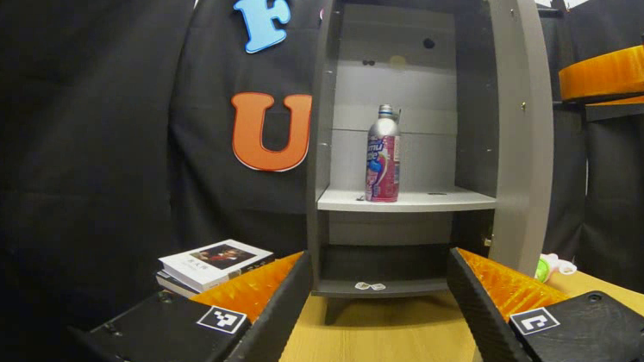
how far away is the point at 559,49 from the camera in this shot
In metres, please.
About 0.783 m.
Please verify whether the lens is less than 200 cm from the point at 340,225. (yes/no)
yes
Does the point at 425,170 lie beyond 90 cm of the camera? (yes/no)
no
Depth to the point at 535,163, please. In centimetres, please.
The camera is 28.6 cm from the point at 535,163.
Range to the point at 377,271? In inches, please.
About 22.6 in from the camera.
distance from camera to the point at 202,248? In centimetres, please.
It's about 67.8 cm away.
